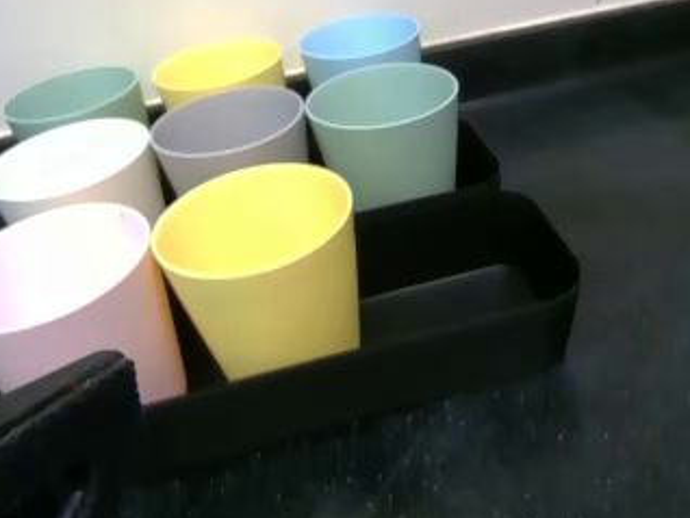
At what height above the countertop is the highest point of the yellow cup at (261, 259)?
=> ~3.5 inches
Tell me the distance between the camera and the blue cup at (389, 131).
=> ~12.9 inches
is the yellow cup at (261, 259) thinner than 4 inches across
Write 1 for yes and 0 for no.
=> 1
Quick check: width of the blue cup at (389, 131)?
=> ~2.7 inches
